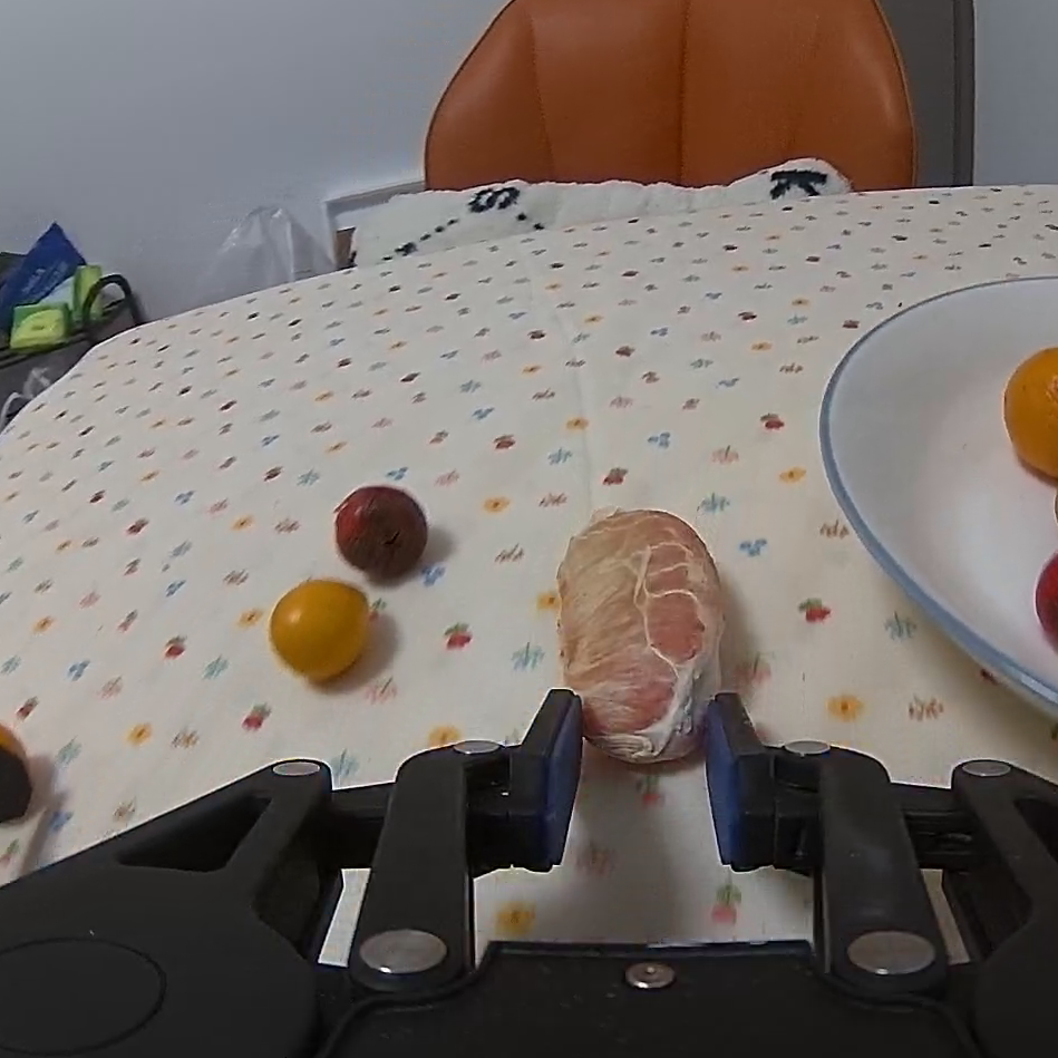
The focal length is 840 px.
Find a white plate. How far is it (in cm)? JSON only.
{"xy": [932, 484], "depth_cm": 21.5}
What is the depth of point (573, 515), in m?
0.244
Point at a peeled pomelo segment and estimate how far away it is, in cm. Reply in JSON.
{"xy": [640, 600], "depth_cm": 15.4}
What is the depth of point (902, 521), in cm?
19.1
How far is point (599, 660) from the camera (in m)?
0.146
